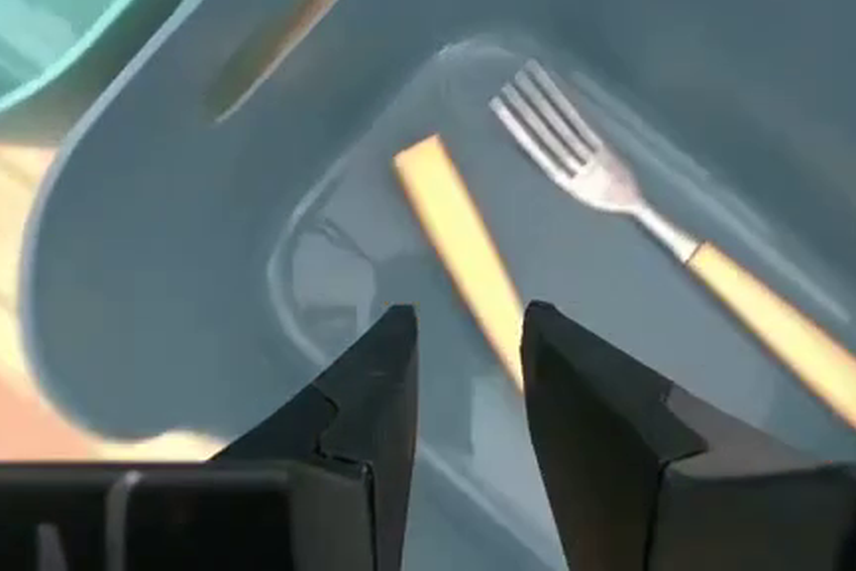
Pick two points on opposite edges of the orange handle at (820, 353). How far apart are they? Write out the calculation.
True size ≈ 1.8 cm
Edges: (801, 377), (831, 340)
Size in pixels = sqrt((831 - 801)^2 + (377 - 340)^2) = 48 px
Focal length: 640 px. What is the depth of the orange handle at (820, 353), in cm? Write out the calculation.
Distance = focal length * true size / size in pixels = 640 * 1.8 / 48 = 24.0 cm
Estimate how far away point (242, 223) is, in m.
0.216
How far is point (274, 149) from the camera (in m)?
0.205
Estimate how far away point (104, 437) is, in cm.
13.2
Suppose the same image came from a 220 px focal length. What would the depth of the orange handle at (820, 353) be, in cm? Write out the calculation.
Distance = focal length * true size / size in pixels = 220 * 1.8 / 48 = 8.2 cm
